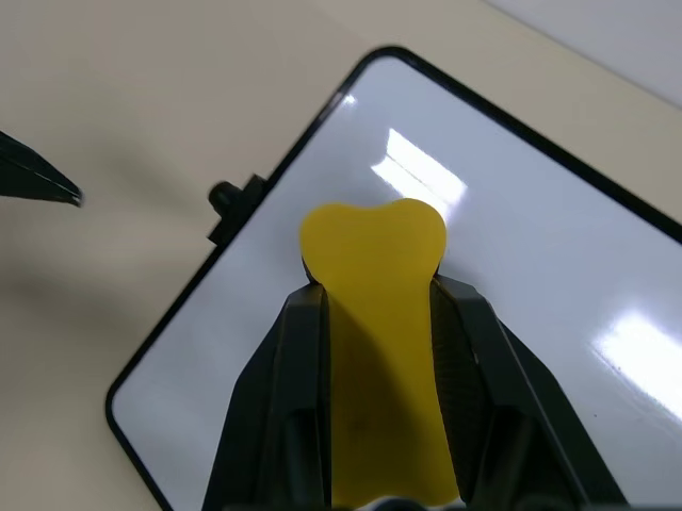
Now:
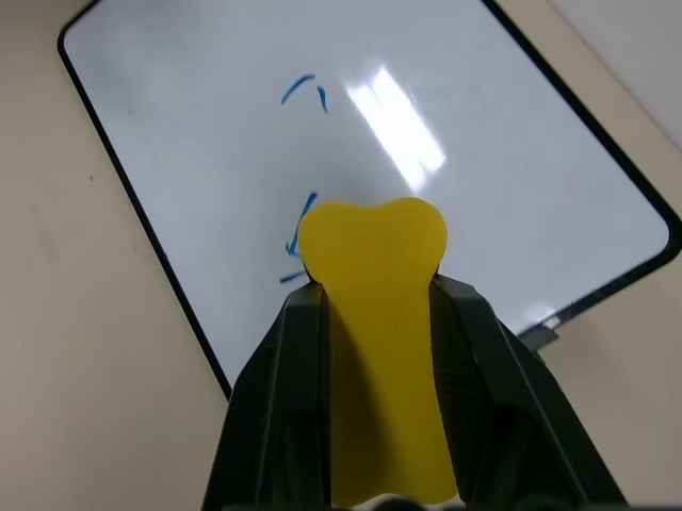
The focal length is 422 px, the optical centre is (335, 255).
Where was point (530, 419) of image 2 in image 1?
on the gripper
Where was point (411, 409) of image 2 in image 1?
moved
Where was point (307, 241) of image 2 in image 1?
moved
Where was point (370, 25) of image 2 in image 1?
hidden
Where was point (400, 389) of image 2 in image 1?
moved
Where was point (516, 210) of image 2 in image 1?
out of view
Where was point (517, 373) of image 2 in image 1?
on the gripper
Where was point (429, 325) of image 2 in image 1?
on the gripper
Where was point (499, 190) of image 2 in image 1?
out of view
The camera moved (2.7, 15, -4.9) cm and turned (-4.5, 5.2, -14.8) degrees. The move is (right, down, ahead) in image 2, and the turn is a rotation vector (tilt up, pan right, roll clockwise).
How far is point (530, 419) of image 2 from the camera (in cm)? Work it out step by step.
Match in image 1: it moves with the camera, so can't triangulate
Depth ≈ 6.0 cm
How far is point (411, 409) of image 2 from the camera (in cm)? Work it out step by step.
Match in image 1: it moved, so can't triangulate
Depth ≈ 9.0 cm
